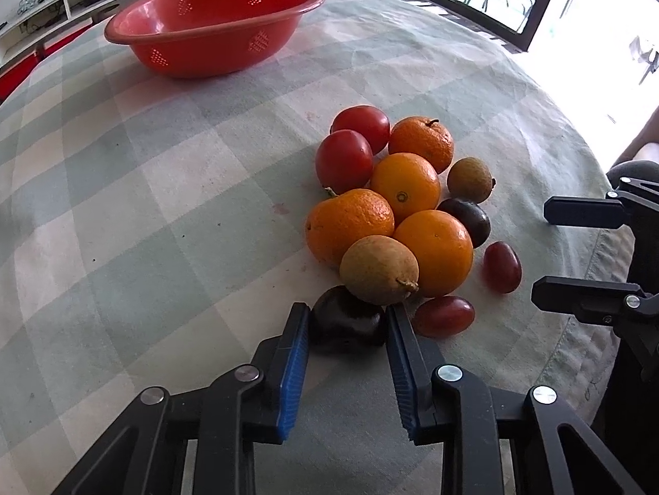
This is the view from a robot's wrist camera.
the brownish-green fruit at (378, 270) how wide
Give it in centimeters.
2.8

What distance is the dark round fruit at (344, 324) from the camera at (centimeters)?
11.0

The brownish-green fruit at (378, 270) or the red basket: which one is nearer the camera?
brownish-green fruit

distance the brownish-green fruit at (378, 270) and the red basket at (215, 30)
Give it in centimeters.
17.4

